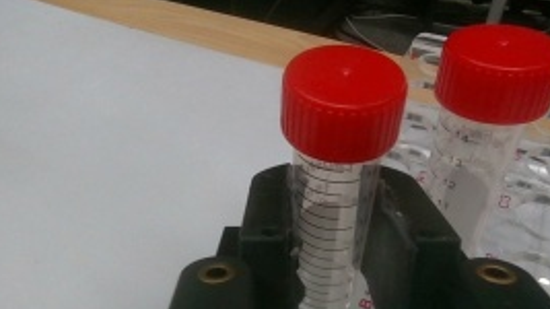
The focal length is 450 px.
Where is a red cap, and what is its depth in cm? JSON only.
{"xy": [345, 83], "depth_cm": 6.0}
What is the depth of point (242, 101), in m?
0.296
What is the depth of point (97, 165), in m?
0.252
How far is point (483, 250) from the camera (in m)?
0.120
